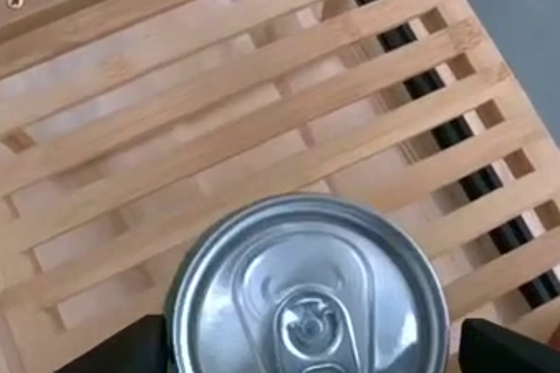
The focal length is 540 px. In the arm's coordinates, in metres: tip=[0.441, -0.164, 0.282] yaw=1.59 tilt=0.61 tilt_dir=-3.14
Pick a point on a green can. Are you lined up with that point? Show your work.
Green can: at (308, 337)
Spot straight below the gripper: (329, 335)
Offset right in the image ≈ -0.004 m
Offset up in the image ≈ -0.001 m
Image right, in the arm's axes = (cos(yaw), sin(yaw)) = (cos(1.59), sin(1.59)) = (-0.019, 1.000)
Image up, in the arm's axes = (-sin(yaw), cos(yaw)) = (-1.000, -0.019)
Move = offset right × image right + offset up × image up = -0.004 × (-0.019, 1.000) + (-0.001) × (-1.000, -0.019) = (0.001, -0.004) m
New position = tip + move = (0.441, -0.164) + (0.001, -0.004) = (0.442, -0.168) m
Distance to move = √(0.001² + (-0.004)²) = 0.004 m
Lined up (within 0.02 m)? 0.004 < 0.02, so yes
